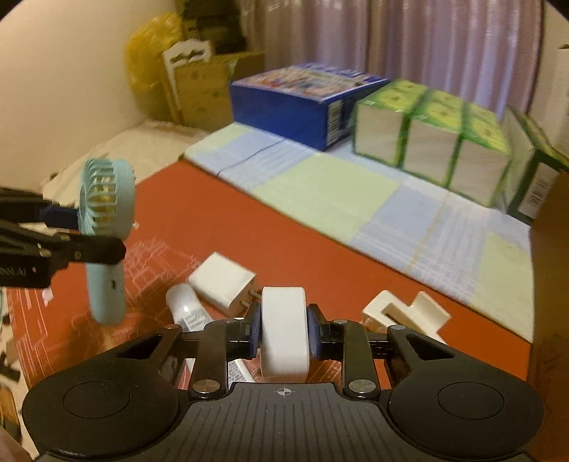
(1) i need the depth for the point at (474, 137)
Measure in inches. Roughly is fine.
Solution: 11 in
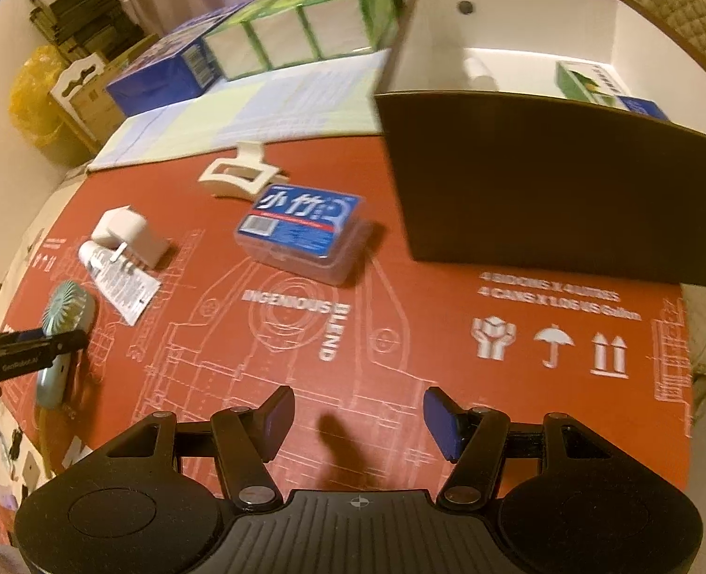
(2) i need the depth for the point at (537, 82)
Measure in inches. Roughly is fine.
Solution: 12 in
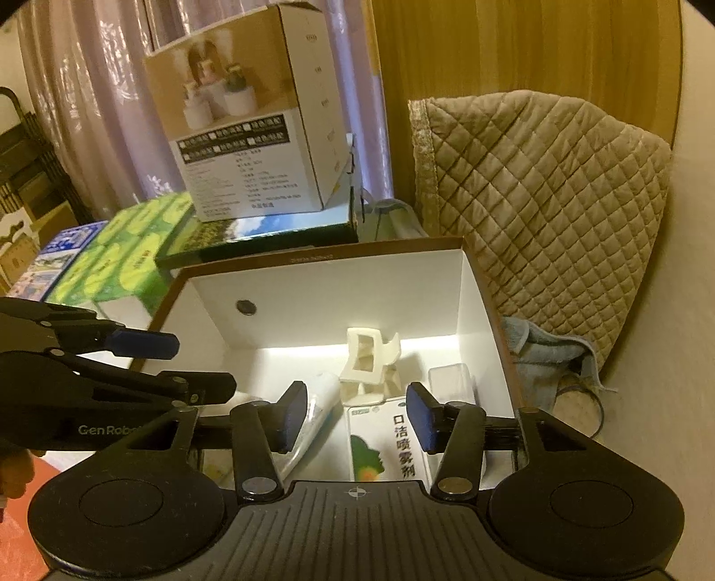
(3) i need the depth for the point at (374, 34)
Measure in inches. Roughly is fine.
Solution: 12 in
